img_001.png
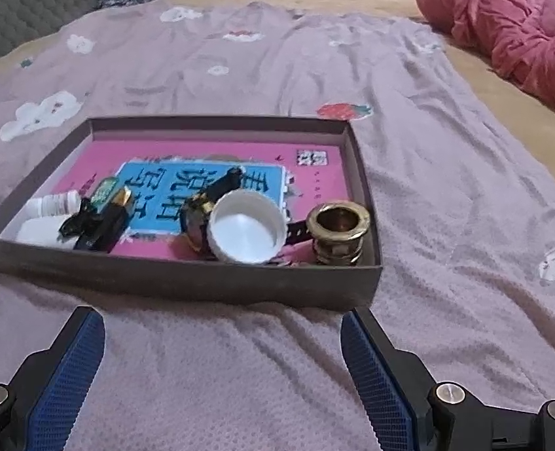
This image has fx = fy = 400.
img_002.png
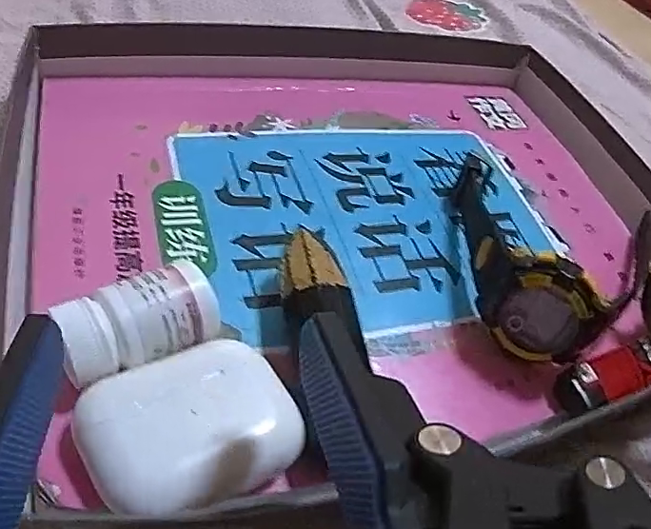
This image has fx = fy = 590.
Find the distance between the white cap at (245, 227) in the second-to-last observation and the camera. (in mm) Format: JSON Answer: {"answer_mm": 259}
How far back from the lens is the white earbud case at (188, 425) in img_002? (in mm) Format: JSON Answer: {"answer_mm": 144}
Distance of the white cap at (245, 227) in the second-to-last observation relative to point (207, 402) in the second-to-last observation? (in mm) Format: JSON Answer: {"answer_mm": 112}
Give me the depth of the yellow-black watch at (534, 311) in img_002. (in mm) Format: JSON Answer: {"answer_mm": 198}
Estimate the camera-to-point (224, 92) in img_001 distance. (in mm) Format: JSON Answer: {"answer_mm": 558}
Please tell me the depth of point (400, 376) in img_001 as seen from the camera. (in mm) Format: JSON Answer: {"answer_mm": 86}
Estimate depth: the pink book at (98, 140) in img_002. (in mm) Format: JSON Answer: {"answer_mm": 234}
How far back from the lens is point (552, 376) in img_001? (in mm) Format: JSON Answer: {"answer_mm": 217}
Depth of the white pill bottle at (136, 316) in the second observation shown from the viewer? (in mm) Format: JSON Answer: {"answer_mm": 156}
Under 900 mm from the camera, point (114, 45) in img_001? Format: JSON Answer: {"answer": true}
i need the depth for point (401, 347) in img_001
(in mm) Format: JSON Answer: {"answer_mm": 236}
